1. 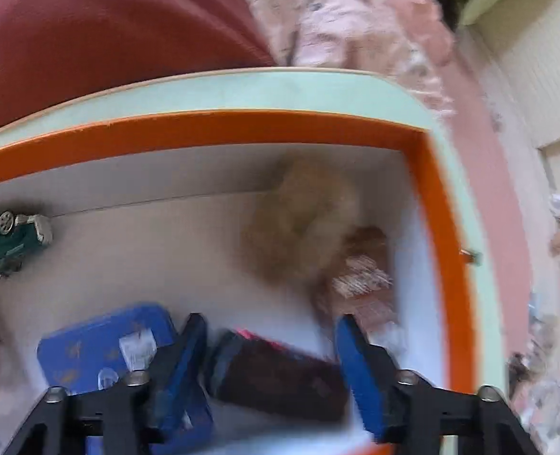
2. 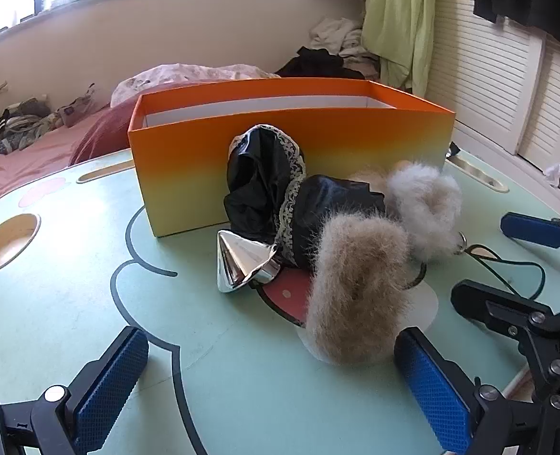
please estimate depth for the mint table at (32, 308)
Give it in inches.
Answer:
4.6 inches
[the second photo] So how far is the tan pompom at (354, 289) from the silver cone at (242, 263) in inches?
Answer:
2.1 inches
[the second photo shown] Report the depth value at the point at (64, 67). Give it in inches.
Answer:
36.5 inches
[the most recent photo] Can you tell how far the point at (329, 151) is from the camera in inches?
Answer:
6.8 inches
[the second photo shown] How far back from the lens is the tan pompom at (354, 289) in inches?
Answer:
3.8 inches
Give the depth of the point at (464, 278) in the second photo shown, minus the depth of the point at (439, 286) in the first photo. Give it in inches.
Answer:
1.3 inches
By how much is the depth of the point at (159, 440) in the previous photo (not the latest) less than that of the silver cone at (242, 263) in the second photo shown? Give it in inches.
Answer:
2.7 inches
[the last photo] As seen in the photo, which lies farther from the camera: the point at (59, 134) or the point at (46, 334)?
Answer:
The point at (59, 134)
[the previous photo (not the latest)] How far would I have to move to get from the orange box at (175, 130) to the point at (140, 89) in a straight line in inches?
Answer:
3.5 inches
